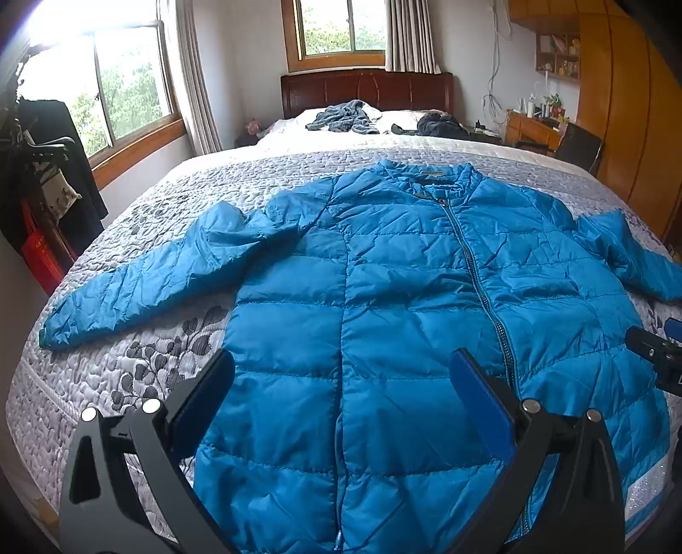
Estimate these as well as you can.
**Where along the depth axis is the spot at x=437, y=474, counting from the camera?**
11.7 cm.

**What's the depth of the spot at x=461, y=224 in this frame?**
30.4 cm.

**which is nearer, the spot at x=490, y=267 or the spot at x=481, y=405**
The spot at x=481, y=405.

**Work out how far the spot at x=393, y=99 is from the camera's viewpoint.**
222.9 cm.

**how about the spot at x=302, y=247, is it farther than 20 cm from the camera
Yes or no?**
Yes.

